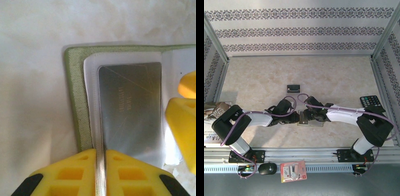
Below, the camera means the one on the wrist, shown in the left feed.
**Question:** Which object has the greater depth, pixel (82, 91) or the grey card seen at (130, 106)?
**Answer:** grey card seen at (130, 106)

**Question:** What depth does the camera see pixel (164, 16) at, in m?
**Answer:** 0.132

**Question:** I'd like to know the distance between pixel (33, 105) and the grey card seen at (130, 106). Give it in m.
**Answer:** 0.062

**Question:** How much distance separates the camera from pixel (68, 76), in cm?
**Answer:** 8.3

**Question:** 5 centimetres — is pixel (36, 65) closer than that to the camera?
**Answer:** No

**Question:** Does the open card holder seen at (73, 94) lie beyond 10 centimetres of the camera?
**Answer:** No

